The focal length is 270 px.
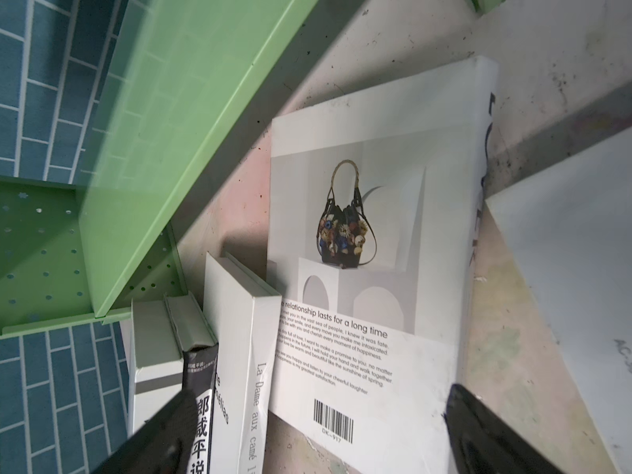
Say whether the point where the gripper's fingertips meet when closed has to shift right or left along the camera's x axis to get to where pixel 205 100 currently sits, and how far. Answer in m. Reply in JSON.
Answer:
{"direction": "left", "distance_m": 0.069}

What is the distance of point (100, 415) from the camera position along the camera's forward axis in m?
0.618

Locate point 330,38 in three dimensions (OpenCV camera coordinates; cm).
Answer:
(1.4, -18.0, 26.7)

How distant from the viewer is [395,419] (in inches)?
6.97

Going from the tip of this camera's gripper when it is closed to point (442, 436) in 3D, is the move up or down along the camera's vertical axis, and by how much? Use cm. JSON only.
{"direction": "down", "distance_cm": 6.0}

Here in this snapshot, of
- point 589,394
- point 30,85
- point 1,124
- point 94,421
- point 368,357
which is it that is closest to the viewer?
point 589,394

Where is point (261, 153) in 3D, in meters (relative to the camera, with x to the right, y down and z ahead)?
(-0.066, -0.094, 0.330)

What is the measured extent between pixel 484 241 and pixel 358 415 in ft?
0.486

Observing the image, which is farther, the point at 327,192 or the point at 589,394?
the point at 327,192

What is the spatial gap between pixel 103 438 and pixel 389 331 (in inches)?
30.94

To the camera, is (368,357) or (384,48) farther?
(384,48)

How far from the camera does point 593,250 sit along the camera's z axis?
12.2 centimetres

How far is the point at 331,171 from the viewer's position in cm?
21.2

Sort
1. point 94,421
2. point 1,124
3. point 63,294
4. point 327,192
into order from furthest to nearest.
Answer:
point 94,421 > point 1,124 > point 63,294 > point 327,192

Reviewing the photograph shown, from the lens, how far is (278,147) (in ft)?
0.817

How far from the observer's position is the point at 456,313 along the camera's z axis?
155 millimetres

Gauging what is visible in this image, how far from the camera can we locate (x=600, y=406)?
121mm

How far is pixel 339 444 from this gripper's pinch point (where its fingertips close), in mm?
151

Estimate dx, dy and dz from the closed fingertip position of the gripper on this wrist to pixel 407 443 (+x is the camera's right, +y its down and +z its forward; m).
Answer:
(0.061, 0.074, 0.079)

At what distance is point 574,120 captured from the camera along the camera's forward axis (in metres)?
0.156

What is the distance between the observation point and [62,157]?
561 millimetres

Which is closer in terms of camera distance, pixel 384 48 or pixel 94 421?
pixel 384 48

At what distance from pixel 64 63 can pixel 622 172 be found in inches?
25.97

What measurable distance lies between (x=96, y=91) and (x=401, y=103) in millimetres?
566

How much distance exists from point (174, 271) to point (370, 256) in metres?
0.395

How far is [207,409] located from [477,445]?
1.001 feet

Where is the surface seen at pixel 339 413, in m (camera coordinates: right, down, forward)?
(0.019, 0.130, 0.205)
